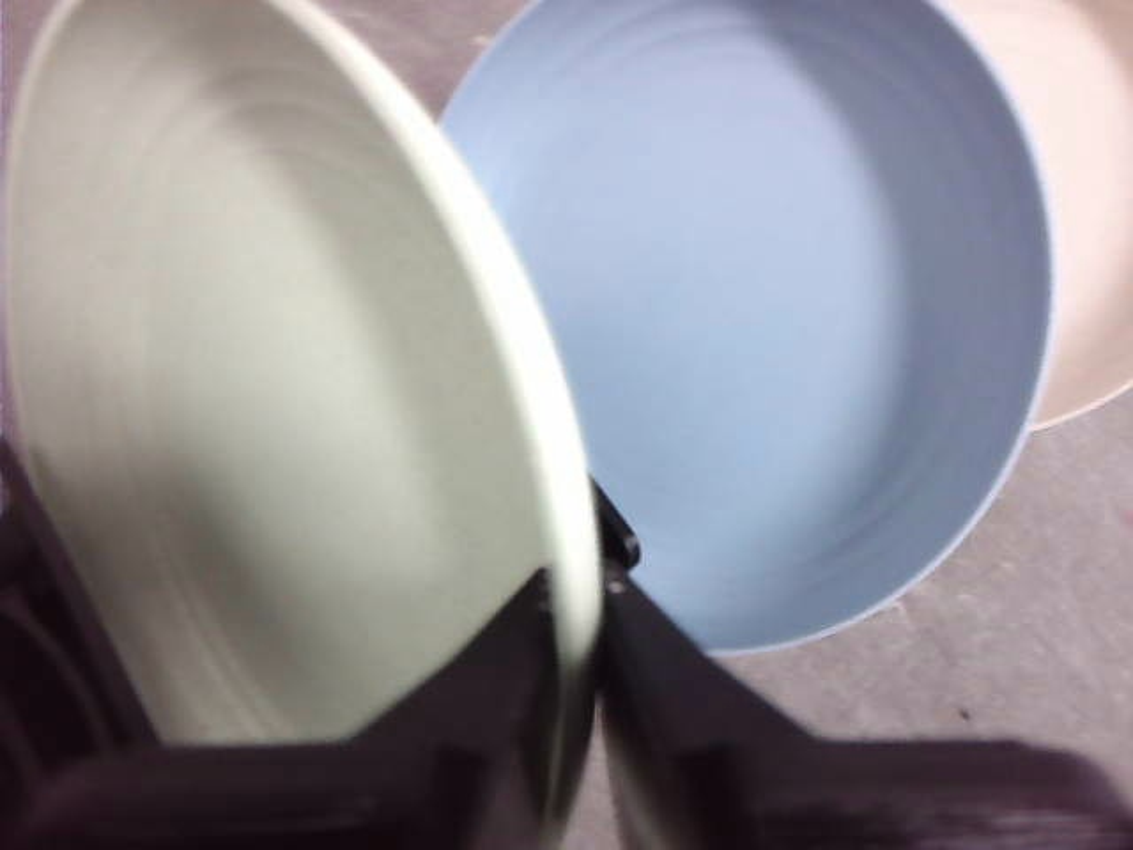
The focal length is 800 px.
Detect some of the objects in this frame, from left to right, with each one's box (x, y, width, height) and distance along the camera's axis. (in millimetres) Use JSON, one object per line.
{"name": "beige bowl", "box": [5, 0, 595, 804], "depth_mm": 176}
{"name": "blue bowl", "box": [444, 0, 608, 650], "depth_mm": 219}
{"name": "beige bowl", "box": [938, 0, 195, 429], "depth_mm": 317}

